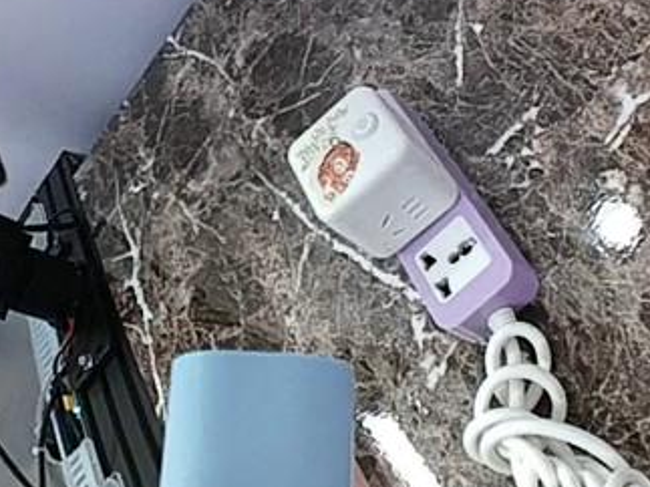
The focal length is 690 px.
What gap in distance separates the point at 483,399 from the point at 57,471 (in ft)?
1.393

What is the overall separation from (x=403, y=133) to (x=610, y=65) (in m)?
0.132

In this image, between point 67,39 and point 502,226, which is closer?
point 502,226

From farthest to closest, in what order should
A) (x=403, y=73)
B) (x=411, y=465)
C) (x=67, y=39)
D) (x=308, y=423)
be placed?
(x=67, y=39) > (x=403, y=73) > (x=411, y=465) > (x=308, y=423)

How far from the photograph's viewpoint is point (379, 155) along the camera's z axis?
1.024 feet

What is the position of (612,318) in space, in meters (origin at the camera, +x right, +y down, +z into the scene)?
(0.135, 0.036, 0.306)

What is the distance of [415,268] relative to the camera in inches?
13.93

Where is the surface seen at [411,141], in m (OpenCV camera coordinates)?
(0.040, -0.046, 0.311)

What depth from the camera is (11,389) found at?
675mm

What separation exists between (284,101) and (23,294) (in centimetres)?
28.5

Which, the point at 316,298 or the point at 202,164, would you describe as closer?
the point at 316,298

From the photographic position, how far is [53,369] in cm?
60.6

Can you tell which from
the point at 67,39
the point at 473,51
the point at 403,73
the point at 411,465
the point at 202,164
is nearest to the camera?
the point at 411,465

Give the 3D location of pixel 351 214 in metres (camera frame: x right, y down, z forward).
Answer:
(0.012, -0.014, 0.321)

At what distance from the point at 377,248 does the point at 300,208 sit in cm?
13.3

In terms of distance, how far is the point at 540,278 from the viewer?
0.338 m

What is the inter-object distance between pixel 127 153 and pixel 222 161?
0.162 meters

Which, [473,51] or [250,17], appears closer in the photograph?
[473,51]

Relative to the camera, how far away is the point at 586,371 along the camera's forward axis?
30.6 centimetres

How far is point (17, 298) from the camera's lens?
0.563 meters

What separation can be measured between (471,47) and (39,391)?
50.7 centimetres

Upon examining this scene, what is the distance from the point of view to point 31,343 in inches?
26.44

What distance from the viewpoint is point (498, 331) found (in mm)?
318
